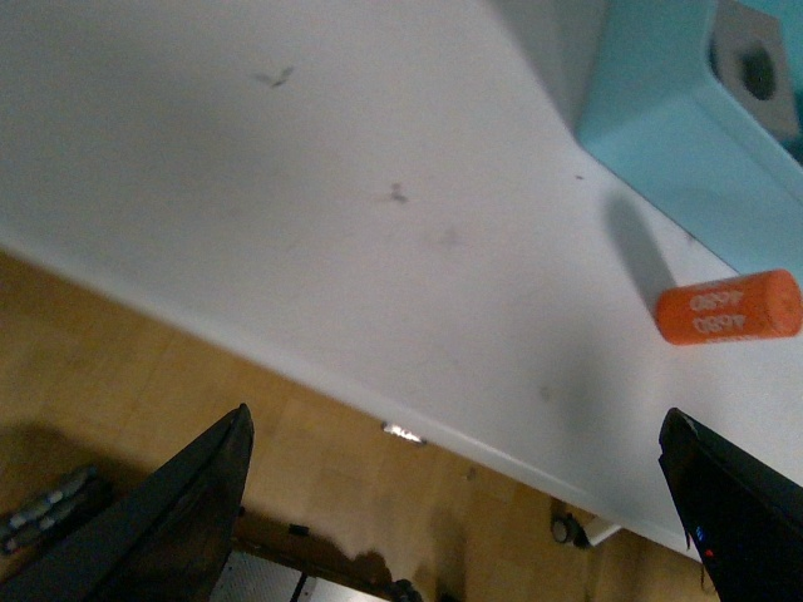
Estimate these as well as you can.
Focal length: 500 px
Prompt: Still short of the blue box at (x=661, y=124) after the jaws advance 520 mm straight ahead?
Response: nope

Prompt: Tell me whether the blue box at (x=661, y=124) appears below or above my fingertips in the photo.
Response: Above.

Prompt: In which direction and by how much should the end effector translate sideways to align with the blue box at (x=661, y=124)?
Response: 0.160 m right.

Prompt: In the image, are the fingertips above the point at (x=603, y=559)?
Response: Yep.

